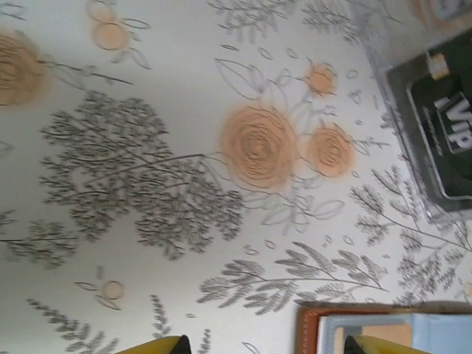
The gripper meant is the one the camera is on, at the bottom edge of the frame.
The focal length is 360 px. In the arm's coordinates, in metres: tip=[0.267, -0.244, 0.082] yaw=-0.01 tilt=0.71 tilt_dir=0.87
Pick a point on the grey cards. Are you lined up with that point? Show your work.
Grey cards: at (469, 119)
Spot straight below the gripper: (191, 313)
Gap right in the image ≈ 0.140 m
Gap up in the image ≈ 0.094 m
Image right, in the arm's axes = (cos(yaw), sin(yaw)) = (cos(-0.01), sin(-0.01)) = (1.000, -0.010)
Image up, in the arm's axes = (-sin(yaw), cos(yaw)) = (0.010, 1.000)
Move = gap right · image right + gap up · image up = 0.140 · (1.000, -0.010) + 0.094 · (0.010, 1.000) = (0.141, 0.093) m
Target = tip + move = (0.267, -0.244) + (0.141, 0.093) = (0.408, -0.151) m
Distance to move = √(0.141² + 0.093²) = 0.169 m
Lined up (within 0.02 m)? 0.169 ≥ 0.02, so no
